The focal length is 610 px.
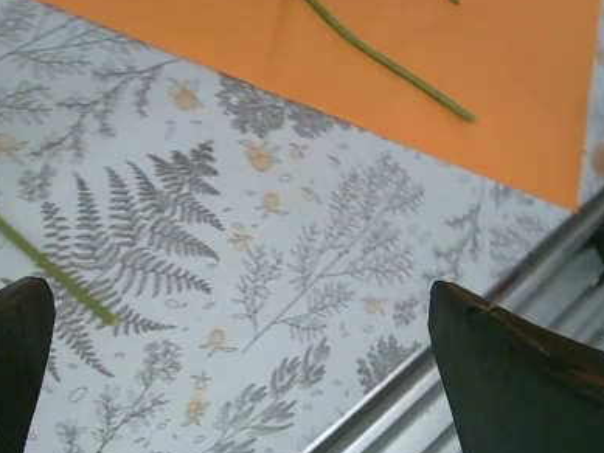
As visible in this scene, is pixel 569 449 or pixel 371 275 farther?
pixel 371 275

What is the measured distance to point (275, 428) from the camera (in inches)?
14.36

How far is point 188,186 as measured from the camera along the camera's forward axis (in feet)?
1.153

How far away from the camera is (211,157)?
36.0cm

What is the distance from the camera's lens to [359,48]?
41.6cm

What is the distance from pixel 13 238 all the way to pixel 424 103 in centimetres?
28.8

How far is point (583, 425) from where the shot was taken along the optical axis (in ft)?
0.283

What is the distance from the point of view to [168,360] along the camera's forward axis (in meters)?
0.337

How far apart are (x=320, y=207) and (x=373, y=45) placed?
0.121 meters

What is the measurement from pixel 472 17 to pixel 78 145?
1.015 feet

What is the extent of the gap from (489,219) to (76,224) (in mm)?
292

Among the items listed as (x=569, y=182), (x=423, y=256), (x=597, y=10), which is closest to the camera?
(x=423, y=256)

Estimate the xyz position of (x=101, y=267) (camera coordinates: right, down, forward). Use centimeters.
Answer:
(-11.0, 2.3, 32.4)

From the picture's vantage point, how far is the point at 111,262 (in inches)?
12.85

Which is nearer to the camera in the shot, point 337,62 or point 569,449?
point 569,449

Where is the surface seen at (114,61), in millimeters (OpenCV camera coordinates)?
(-107, -95, 336)

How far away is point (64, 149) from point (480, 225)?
0.292m

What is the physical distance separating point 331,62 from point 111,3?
14.7cm

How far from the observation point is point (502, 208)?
1.522 ft

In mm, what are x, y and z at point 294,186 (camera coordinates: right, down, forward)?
(-6, -25, 384)

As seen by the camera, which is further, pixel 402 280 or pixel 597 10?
pixel 597 10

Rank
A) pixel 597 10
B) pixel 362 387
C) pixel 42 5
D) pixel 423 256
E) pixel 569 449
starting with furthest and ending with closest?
pixel 597 10 → pixel 423 256 → pixel 362 387 → pixel 42 5 → pixel 569 449

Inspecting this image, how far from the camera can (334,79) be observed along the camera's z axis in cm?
40.4
